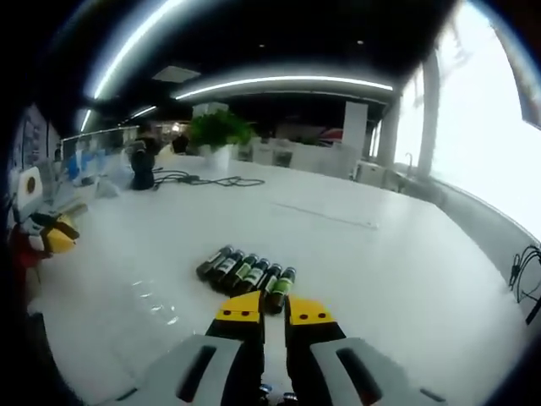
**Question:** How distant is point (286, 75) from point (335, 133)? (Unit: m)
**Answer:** 2.281 metres.

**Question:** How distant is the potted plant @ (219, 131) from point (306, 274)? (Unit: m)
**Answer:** 0.758 metres.

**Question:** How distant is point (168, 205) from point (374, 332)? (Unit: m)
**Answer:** 0.495 metres.

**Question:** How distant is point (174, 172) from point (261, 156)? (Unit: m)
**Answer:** 3.637 metres.

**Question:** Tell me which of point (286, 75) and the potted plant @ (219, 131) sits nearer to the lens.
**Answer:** The potted plant @ (219, 131).

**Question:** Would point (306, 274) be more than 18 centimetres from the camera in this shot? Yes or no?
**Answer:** Yes.

